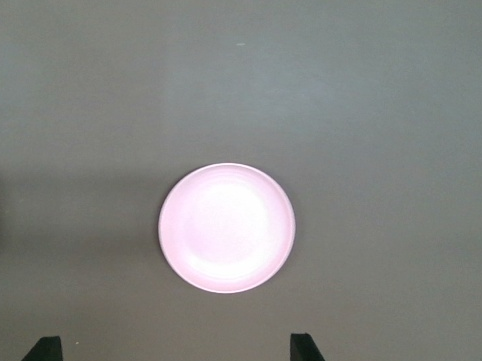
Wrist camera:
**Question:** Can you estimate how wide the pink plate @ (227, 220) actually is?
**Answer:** 0.199 m

